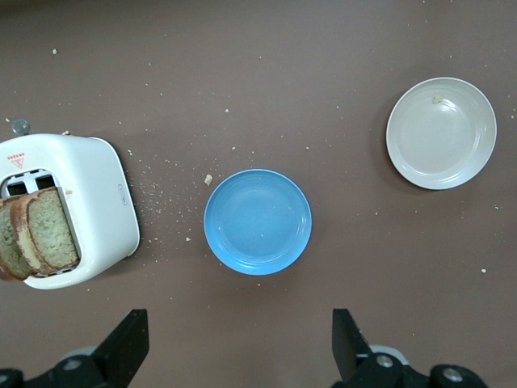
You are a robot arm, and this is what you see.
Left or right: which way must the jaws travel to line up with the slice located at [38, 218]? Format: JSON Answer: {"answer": "left"}
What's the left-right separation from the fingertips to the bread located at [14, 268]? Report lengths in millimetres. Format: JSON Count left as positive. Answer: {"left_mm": 300}
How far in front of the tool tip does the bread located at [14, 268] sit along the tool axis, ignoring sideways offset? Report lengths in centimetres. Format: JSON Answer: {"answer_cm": 22.3}
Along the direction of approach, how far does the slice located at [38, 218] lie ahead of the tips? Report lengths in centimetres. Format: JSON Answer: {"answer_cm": 23.1}
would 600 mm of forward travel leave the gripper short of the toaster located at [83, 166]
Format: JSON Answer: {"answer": false}
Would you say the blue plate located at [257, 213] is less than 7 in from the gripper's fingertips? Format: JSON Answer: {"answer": false}
